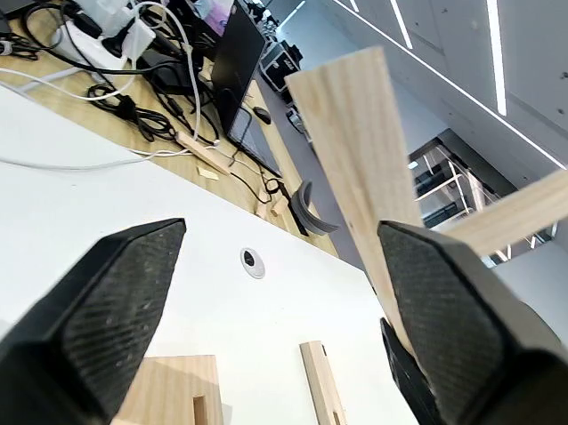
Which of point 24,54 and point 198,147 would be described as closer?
point 24,54

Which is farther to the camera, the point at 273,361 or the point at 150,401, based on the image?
the point at 273,361

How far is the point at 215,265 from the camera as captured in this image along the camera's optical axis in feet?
1.241

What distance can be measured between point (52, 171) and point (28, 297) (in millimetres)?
133

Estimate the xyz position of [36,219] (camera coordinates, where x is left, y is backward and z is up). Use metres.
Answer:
(0.213, -0.231, -0.006)

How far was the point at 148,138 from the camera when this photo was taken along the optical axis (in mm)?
431

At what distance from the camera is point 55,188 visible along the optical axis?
0.852 ft

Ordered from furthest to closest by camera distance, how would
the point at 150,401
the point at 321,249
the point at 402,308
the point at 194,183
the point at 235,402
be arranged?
the point at 321,249 > the point at 194,183 > the point at 235,402 > the point at 150,401 > the point at 402,308

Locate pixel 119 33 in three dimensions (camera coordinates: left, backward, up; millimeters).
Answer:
(273, -452, 298)

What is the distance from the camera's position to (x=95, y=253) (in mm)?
64

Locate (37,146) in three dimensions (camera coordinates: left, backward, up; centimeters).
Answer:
(24.7, -26.9, 6.6)

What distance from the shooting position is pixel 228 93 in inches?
27.86

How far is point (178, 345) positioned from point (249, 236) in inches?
9.76

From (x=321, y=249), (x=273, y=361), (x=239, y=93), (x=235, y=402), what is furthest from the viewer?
(x=321, y=249)

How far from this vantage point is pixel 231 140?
72.2cm

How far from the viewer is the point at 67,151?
0.293 metres

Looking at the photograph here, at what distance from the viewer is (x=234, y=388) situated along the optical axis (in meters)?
0.291

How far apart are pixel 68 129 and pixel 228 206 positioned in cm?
25.1

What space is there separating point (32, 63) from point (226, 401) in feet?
1.511

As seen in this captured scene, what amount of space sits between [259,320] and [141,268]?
0.346 m

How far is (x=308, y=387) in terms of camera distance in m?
0.388

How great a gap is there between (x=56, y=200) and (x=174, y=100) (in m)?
0.416
